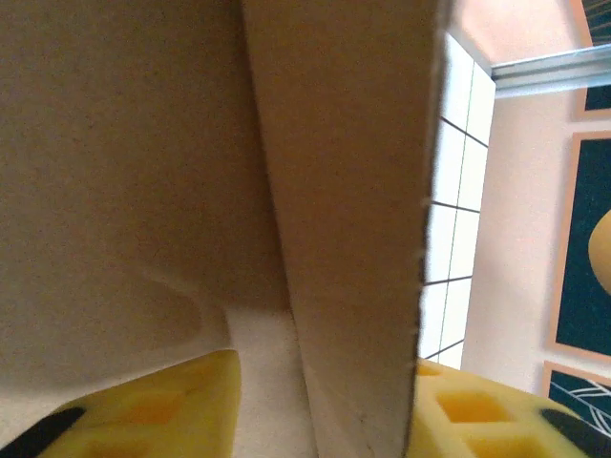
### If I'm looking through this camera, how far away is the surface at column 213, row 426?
6.9 cm.

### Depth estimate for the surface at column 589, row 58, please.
52.7 cm.

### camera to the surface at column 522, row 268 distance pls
59.5 cm.

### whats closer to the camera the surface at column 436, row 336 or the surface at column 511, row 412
The surface at column 511, row 412.

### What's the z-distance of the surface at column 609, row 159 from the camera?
53.3 cm.

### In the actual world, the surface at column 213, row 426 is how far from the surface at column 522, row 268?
64.0 cm.

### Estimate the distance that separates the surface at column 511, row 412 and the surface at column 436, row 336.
47.7 cm.

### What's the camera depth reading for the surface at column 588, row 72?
53.5 cm.

